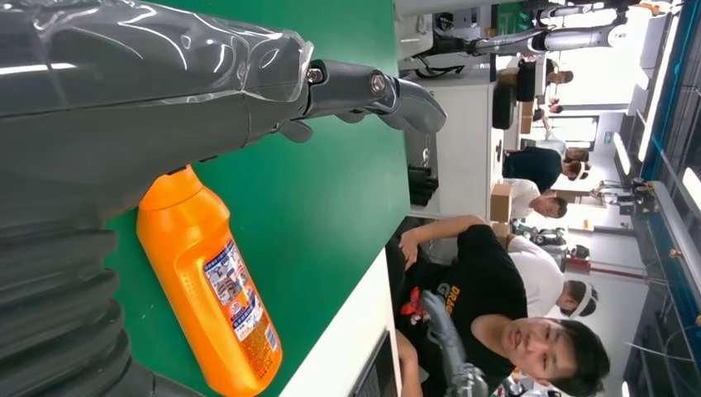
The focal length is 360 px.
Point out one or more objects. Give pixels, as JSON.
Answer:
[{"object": "bottle", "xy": [211, 285]}]

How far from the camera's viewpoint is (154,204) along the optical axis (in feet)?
0.94
